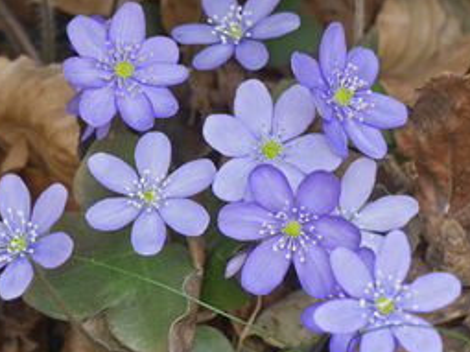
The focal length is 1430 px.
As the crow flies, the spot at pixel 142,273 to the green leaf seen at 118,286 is 0.5 cm.
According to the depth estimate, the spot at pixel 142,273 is 26.9 cm from the camera.
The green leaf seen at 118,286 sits 26.8 cm from the camera.
